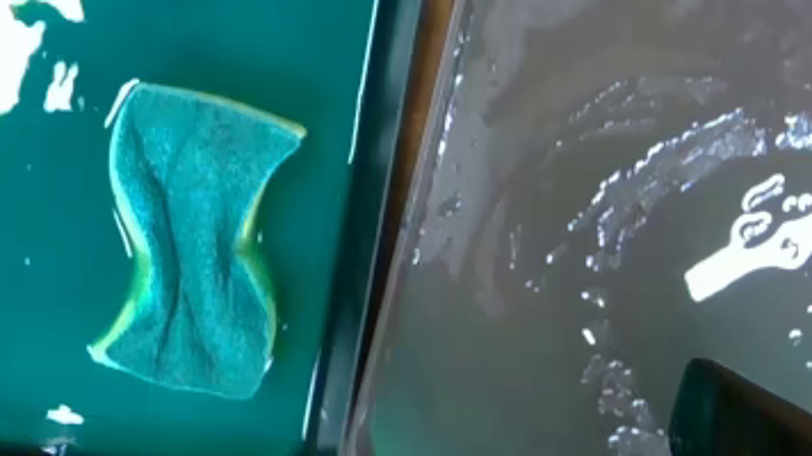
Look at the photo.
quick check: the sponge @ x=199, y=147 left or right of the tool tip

left

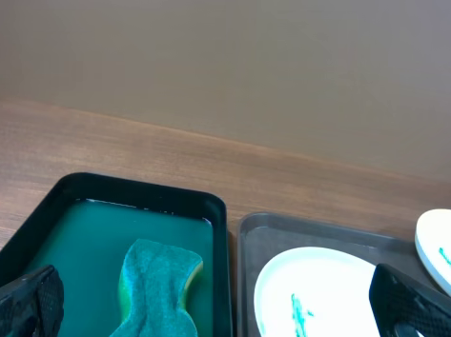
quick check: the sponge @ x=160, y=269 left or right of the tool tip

left

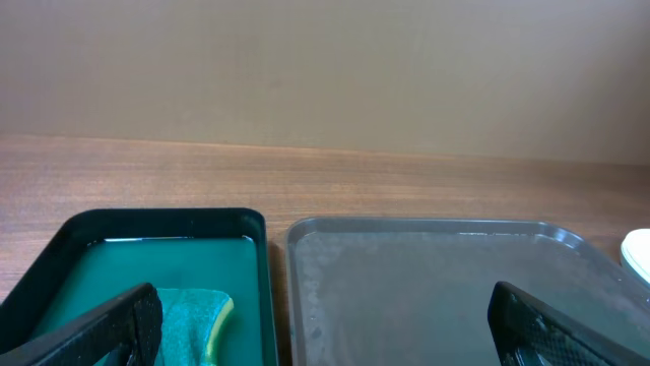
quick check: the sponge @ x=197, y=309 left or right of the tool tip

left

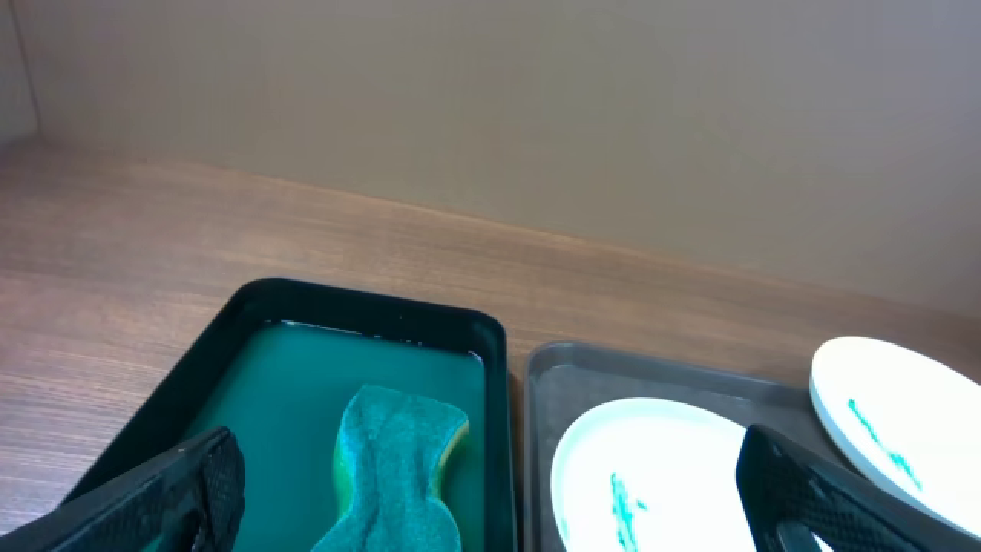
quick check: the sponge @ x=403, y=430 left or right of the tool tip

left

